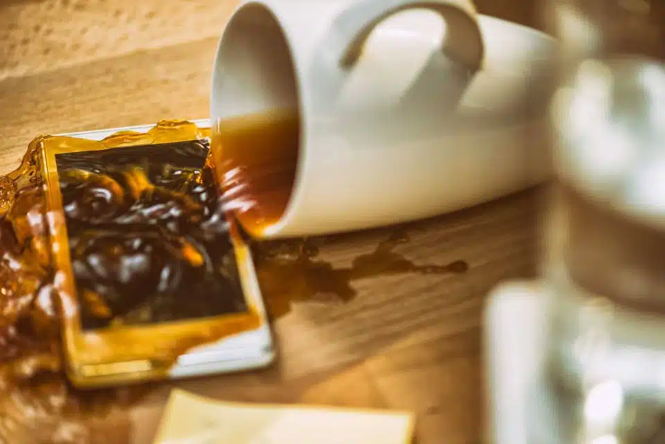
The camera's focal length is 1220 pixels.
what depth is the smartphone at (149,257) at 44.5 centimetres.
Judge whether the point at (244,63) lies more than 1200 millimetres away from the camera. No.
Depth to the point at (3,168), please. 50.2 centimetres.
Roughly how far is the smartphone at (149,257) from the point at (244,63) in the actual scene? 10.0 centimetres.
